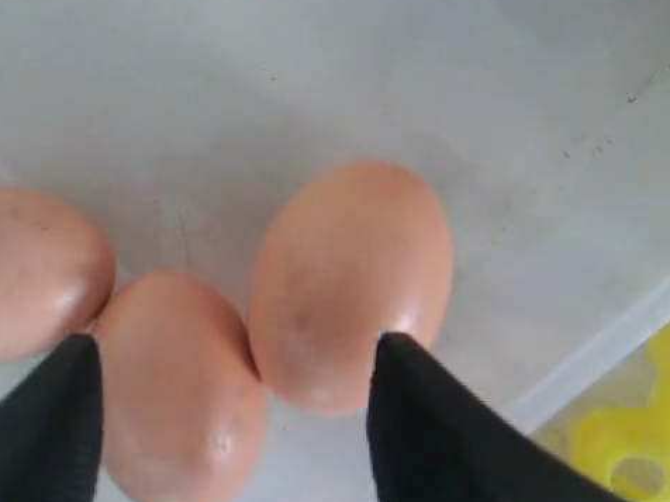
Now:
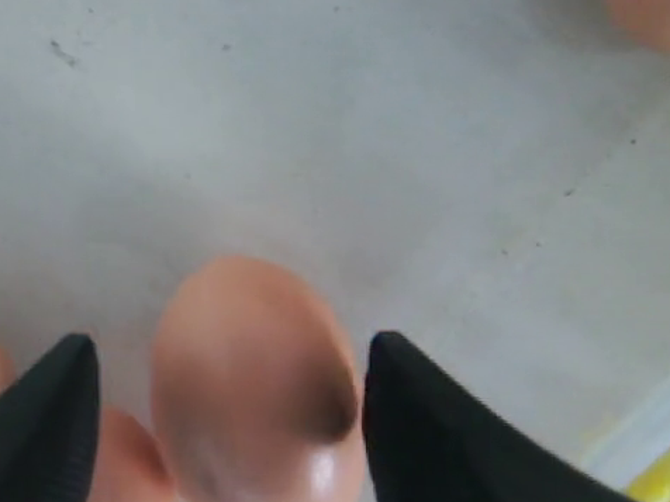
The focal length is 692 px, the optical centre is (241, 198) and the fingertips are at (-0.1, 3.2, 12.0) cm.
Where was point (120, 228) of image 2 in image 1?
[218, 130]
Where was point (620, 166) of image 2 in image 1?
out of view
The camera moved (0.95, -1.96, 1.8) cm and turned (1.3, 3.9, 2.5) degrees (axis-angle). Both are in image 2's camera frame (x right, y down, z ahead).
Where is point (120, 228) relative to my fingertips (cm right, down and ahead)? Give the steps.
Same point in image 1: (218, 130)
Lens distortion: small
With the camera's turn undone = (218, 130) rotated by (-1.3, -3.9, -2.5) degrees = (168, 148)
Shift in y = 148 − 228 = -80 px
Pixels from centre = 148 − 198 = -50 px
Depth = (focal length × move down − pixels from centre × move ahead) / shift = (692 × (-1.96) − (-50) × 1.8) / (-80) = (-1356.32 − (-90)) / (-80) = -1266.32 / (-80) = 15.8 cm
Right of the camera = (x − centre x) × depth / focal length = (120 − 241) × 15.8 / 692 = -2.8 cm
Down from the camera = (y − centre y) × depth / focal length = (228 − 198) × 15.8 / 692 = 0.7 cm
From the fingertips = (right, down, depth) − fingertips = (-2.8, 0.7, 15.8) − (-0.1, 3.2, 12.0) = (-2.7, -2.5, 3.8) cm
If I closed now, would that point be between the fingertips? no
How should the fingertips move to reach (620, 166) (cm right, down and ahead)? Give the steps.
Same point in image 1: out of view, so can't triangulate
Depth by eye ≈ 14.6 cm
Right of the camera = (x − centre x) × depth / focal length = (620 − 241) × 14.6 / 692 = 8.0 cm
Down from the camera = (y − centre y) × depth / focal length = (166 − 198) × 14.6 / 692 = -0.7 cm
From the fingertips = (right, down, depth) − fingertips = (8.0, -0.7, 14.6) − (-0.1, 3.2, 12.0) = (8.1, -3.9, 2.6) cm
If I closed now, would that point be between the fingertips? no
